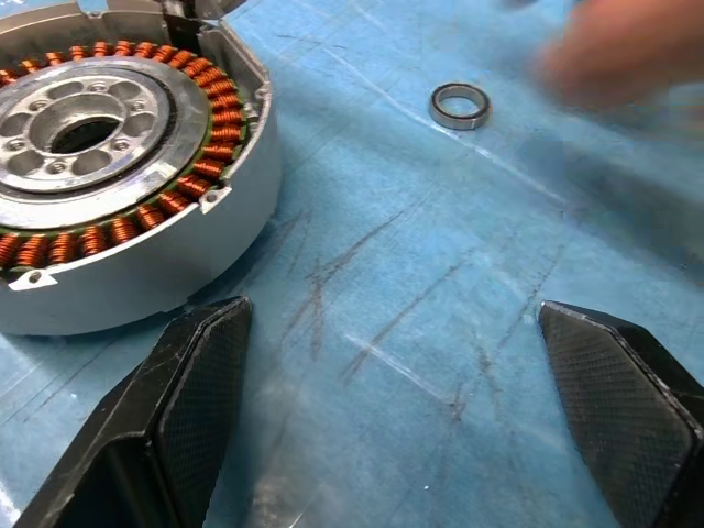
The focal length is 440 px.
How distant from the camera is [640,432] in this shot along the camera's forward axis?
66mm

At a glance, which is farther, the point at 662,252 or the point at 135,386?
the point at 662,252

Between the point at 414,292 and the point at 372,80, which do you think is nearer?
the point at 414,292

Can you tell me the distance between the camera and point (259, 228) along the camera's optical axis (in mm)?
107

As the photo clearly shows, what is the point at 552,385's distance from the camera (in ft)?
0.321

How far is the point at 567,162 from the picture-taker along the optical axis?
0.439 ft

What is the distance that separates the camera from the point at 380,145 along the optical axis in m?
0.137

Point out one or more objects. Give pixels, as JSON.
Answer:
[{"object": "small metal ring", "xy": [460, 105]}]

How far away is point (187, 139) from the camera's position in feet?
0.339

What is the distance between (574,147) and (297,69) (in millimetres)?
99

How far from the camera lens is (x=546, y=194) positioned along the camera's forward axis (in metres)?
0.127

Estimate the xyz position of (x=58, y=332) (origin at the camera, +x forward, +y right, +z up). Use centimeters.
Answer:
(9.3, -6.2, -1.4)

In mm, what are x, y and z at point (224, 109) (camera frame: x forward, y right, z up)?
(111, -31, 41)

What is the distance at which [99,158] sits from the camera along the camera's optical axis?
100mm

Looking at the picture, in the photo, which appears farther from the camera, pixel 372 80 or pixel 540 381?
pixel 372 80

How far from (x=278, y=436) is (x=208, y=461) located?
2.2cm

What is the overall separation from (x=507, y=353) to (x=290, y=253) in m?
0.059

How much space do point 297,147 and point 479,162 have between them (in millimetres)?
57
